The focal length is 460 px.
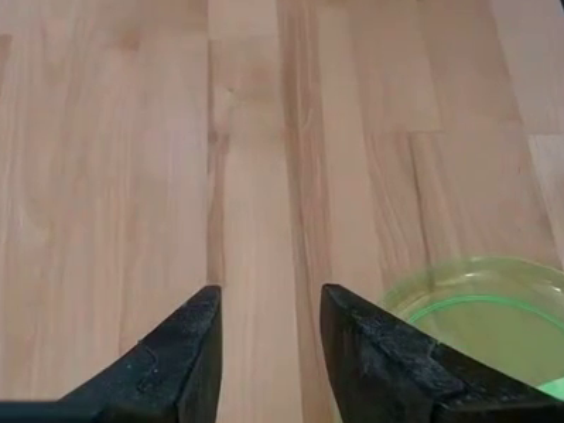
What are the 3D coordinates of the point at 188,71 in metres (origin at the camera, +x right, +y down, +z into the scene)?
(-0.061, -0.090, 0.295)

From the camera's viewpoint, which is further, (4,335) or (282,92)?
(282,92)

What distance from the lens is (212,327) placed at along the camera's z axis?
0.272 feet

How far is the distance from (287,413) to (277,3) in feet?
0.850

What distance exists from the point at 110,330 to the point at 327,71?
0.664 ft

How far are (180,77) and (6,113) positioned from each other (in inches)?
4.53

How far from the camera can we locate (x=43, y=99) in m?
0.284

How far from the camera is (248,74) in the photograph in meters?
0.295

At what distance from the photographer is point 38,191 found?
25.8 centimetres

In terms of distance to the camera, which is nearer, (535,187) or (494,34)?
(535,187)

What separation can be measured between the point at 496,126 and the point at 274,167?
132 mm

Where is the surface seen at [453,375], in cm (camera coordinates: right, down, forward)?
(2.4, 2.3, 6.6)

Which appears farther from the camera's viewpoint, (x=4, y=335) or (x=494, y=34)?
(x=494, y=34)

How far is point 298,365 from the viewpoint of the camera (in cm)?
22.7

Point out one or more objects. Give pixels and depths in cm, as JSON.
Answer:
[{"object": "green plate", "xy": [481, 341], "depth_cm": 23.5}]

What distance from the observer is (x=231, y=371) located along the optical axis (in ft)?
0.735

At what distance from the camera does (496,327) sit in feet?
0.781

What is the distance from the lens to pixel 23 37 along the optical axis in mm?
303
